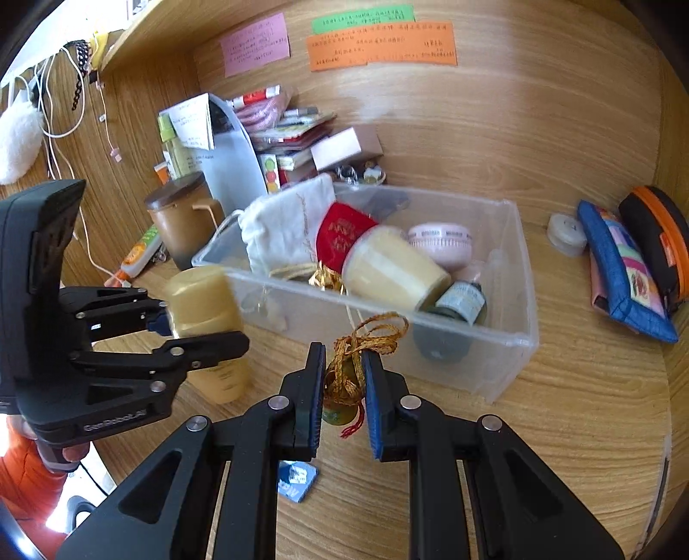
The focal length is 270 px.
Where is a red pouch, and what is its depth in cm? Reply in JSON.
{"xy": [345, 228], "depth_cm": 24.6}
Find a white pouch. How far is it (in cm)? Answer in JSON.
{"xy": [284, 224], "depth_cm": 24.8}
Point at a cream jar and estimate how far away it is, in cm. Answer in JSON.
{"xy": [392, 267], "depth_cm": 18.8}
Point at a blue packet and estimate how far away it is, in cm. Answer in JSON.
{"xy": [297, 478], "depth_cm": 13.4}
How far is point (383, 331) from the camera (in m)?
0.14
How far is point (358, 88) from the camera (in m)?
0.30
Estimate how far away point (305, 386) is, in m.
0.09
